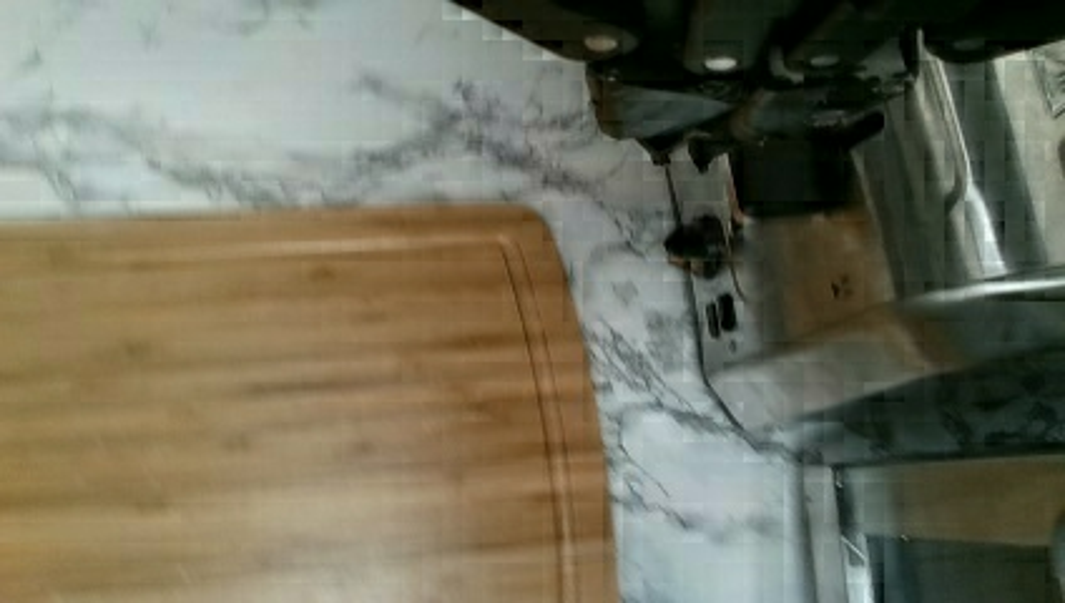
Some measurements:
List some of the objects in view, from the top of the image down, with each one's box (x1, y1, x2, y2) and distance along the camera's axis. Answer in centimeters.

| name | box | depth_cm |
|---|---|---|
| wooden cutting board | [0, 206, 618, 603] | 33.9 |
| stainless steel sink | [836, 455, 1065, 603] | 26.7 |

